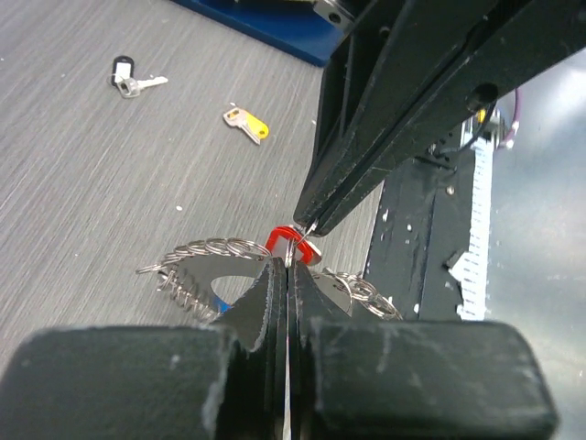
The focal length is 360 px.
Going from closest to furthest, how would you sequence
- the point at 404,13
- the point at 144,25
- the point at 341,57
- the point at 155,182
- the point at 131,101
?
1. the point at 404,13
2. the point at 341,57
3. the point at 155,182
4. the point at 131,101
5. the point at 144,25

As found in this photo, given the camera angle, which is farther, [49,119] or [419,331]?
[49,119]

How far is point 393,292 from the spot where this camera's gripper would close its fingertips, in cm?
22.6

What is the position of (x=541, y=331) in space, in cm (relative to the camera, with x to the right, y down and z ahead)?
(24.8, 10.9, 35.6)

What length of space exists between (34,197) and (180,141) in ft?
0.470

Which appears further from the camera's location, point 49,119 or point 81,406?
point 49,119

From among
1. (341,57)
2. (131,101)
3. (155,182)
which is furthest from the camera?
(131,101)

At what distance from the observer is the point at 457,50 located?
0.104 m

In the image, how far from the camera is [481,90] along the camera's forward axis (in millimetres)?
110

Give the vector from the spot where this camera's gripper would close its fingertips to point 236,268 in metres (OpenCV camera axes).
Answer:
(-0.025, 0.005, 0.029)

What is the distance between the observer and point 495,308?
358 millimetres

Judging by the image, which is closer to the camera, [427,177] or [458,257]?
[458,257]

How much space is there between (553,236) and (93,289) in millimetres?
482

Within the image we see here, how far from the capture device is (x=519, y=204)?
0.422 m

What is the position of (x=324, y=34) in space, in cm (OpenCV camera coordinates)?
(4.1, -25.1, 48.0)

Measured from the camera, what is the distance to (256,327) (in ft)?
0.255

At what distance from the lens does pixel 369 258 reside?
14.07 inches

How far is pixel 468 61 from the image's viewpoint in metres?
0.104

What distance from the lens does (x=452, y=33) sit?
0.100 metres

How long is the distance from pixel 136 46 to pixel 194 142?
0.508 ft

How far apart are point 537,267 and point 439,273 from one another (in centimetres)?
12.0

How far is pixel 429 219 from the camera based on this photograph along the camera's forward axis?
0.390 meters

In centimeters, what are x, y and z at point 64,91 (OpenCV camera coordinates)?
(-24.4, -13.9, 37.8)

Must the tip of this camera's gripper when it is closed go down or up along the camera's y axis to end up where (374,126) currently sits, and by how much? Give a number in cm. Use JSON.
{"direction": "up", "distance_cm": 5.1}

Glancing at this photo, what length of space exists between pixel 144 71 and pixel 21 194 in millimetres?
187

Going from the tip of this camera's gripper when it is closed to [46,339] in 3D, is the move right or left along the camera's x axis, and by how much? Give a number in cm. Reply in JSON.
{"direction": "left", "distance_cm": 2.0}

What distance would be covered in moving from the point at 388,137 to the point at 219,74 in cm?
35.5
